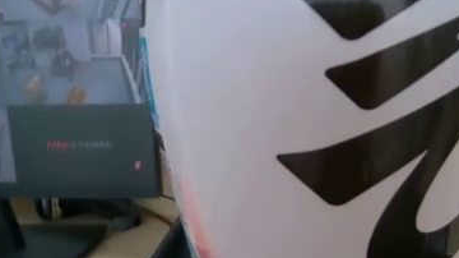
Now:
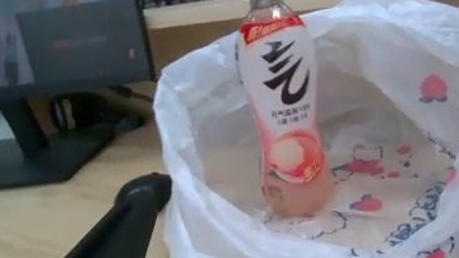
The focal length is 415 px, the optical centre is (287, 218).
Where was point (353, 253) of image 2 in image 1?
out of view
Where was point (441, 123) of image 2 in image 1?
out of view
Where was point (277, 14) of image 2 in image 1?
hidden
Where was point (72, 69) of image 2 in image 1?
[64, 174]
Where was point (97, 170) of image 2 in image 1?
out of view
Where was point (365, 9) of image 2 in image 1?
hidden
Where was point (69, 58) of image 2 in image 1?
[63, 160]
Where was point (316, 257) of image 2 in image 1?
out of view
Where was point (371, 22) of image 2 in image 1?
out of view
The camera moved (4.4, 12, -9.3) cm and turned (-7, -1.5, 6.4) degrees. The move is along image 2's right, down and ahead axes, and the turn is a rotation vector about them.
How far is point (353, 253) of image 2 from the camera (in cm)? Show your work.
Same point in image 1: out of view, so can't triangulate
Depth by eye ≈ 30.5 cm
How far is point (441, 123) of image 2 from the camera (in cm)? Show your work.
Same point in image 1: out of view, so can't triangulate
Depth by eye ≈ 39.2 cm
